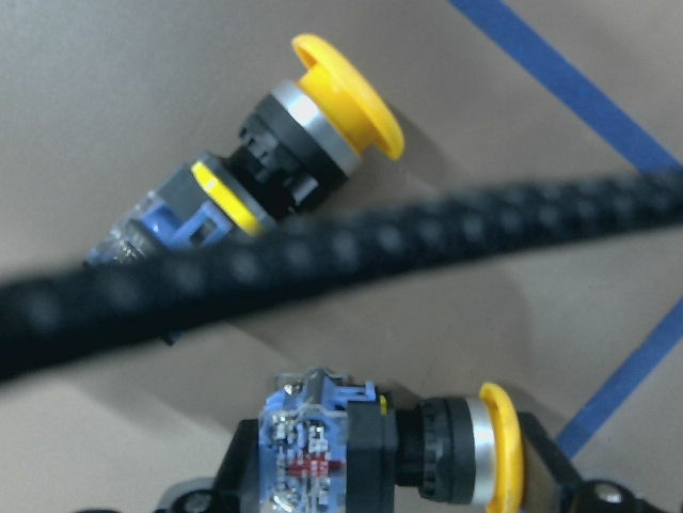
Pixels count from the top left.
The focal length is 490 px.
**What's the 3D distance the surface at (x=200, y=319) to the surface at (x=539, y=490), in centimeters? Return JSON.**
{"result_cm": 9.5}

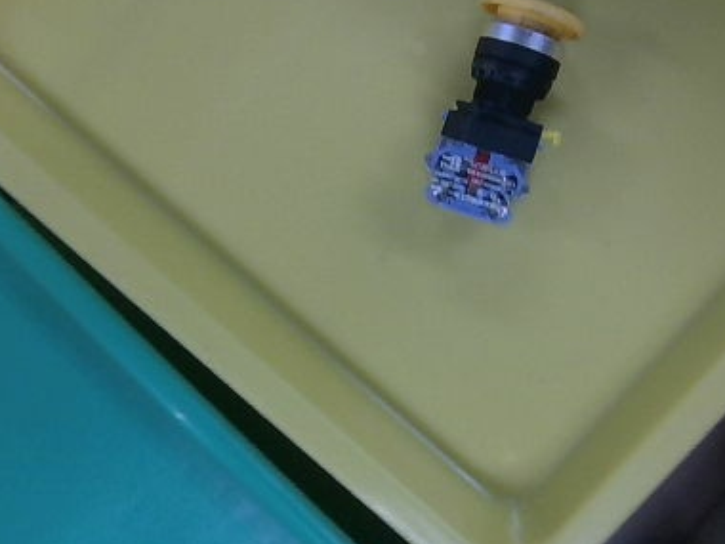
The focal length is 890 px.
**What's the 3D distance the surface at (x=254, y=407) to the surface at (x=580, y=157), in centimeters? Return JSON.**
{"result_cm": 15.0}

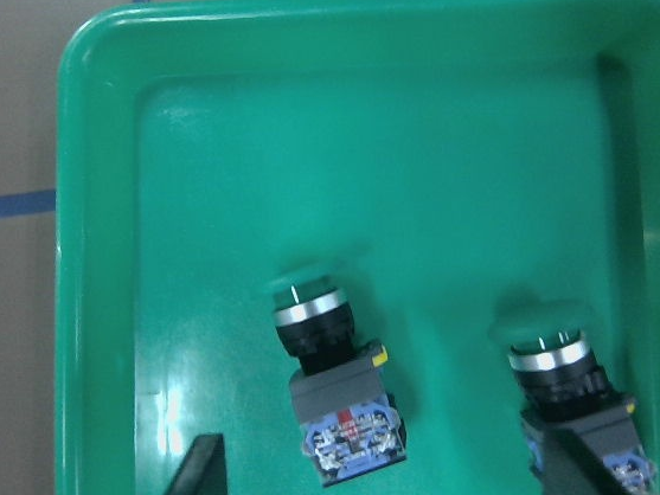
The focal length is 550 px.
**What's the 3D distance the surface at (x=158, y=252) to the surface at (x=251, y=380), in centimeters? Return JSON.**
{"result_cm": 6.7}

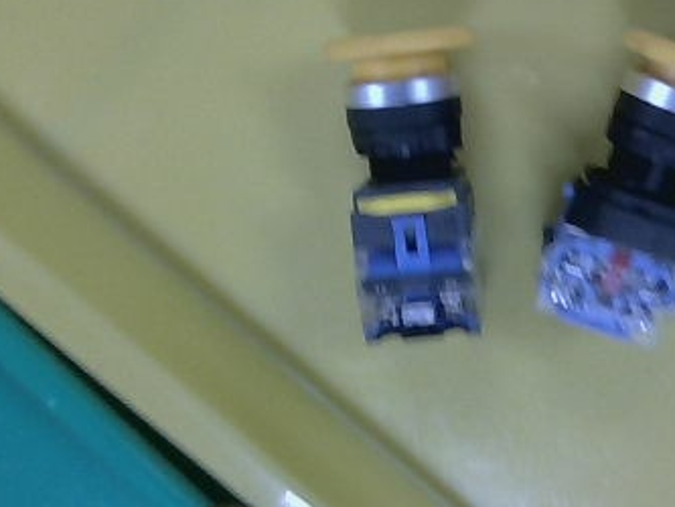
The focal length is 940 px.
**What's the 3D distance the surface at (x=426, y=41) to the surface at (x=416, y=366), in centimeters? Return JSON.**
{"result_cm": 9.4}

